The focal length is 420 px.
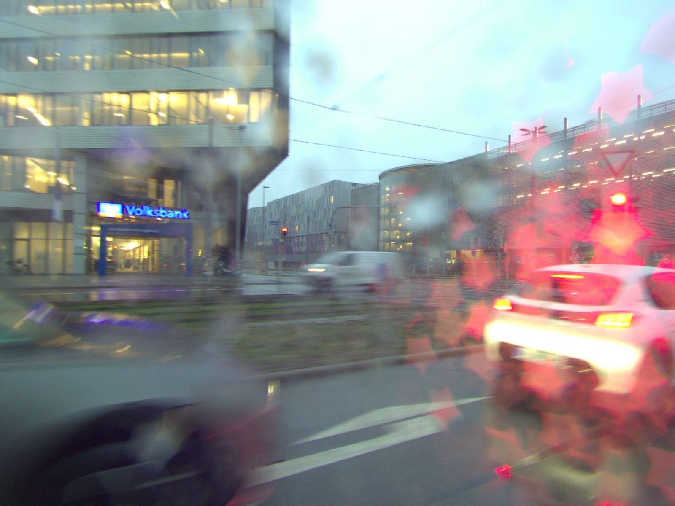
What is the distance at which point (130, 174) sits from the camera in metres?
31.4

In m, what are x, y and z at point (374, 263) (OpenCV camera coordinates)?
(1.81, 0.51, 20.34)

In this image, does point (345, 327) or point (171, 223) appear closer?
point (345, 327)

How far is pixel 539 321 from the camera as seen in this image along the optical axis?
4673mm

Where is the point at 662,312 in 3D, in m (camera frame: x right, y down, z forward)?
(3.36, 0.59, 4.43)

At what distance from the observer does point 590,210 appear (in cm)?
1204

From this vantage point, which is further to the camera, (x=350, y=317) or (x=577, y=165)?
(x=577, y=165)

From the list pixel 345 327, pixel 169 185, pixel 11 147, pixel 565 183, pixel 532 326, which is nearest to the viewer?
pixel 532 326

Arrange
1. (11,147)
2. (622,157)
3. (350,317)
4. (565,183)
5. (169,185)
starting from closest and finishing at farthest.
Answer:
(350,317) < (622,157) < (565,183) < (11,147) < (169,185)

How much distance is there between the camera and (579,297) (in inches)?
175

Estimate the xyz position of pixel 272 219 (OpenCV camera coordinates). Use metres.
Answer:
(-3.87, -1.90, 24.57)

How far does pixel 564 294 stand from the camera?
15.0 feet

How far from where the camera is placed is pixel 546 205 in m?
73.4

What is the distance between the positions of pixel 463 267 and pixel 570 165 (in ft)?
142

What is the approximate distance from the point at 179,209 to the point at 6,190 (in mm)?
11604

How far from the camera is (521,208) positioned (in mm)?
77065

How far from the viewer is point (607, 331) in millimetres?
4197

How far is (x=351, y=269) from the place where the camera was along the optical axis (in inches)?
779

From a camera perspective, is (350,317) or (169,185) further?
(169,185)

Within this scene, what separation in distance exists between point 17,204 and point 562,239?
7352 cm

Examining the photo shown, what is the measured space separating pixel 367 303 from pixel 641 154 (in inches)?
325

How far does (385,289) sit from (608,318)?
16.4 metres

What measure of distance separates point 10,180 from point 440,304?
103 feet
